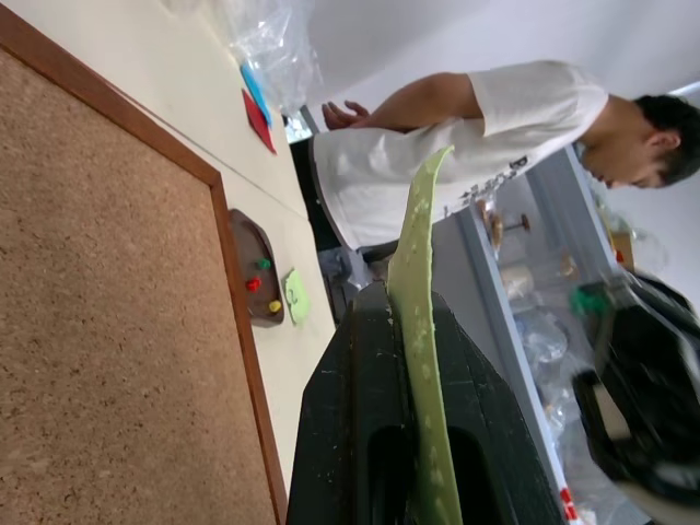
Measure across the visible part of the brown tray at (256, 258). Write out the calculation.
Actual size ≈ 9.2 cm
Endpoints: (247, 216), (270, 325)
Apparent size = √((270 - 247)² + (325 - 216)²) = 111 px
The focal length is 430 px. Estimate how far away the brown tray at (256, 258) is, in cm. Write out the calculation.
Distance = focal length · actual size / apparent size = 430 · 9.2 / 111 = 35.6 cm
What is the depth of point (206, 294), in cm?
25.0
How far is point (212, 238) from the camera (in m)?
0.28
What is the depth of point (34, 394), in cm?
12.7
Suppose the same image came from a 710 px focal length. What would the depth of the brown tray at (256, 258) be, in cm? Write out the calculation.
Distance = focal length · actual size / apparent size = 710 · 9.2 / 111 = 58.8 cm
